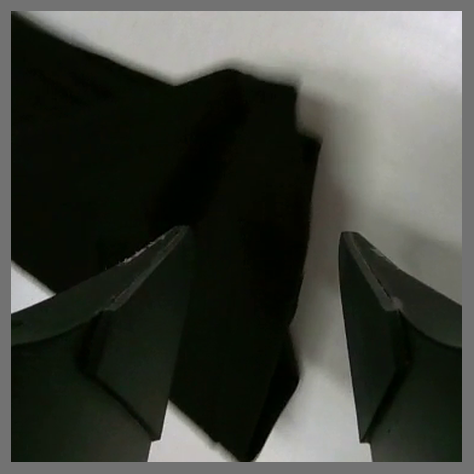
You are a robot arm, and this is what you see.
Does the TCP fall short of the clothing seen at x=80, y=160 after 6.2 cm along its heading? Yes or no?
Yes
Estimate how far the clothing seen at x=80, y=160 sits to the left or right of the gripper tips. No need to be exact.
10 cm left
